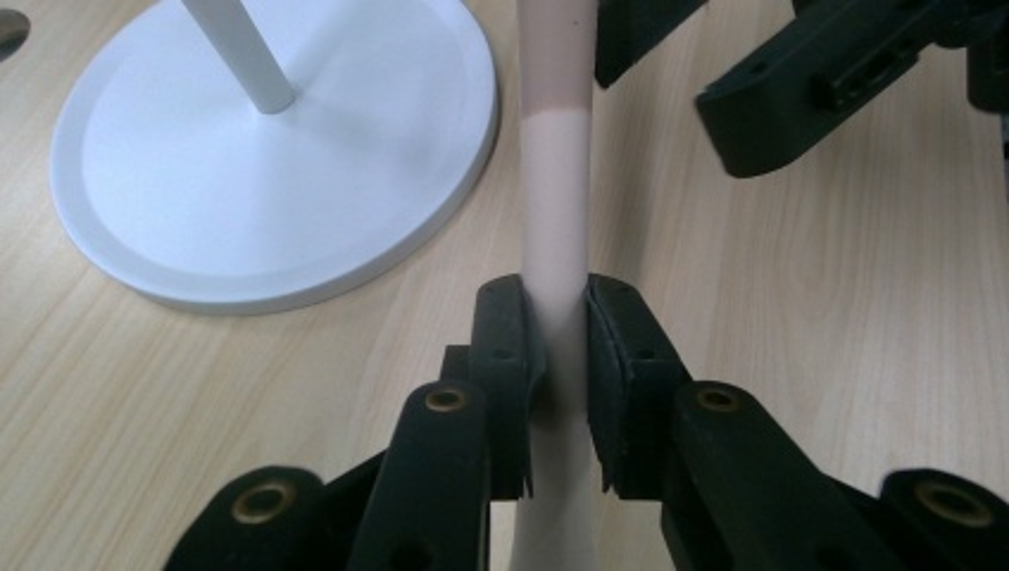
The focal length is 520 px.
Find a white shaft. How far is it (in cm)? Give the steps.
Pixel: (272, 93)
Endpoints: (226, 60), (261, 36)
Span in the image = sqrt((261 - 226)^2 + (60 - 36)^2) = 42 px
Real span: about 1.8 cm
Depth = focal length * real span / span in the image = 520 * 1.8 / 42 = 22.3 cm
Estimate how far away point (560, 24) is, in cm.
9.1
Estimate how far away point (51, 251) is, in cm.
23.1
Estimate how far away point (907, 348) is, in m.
0.192
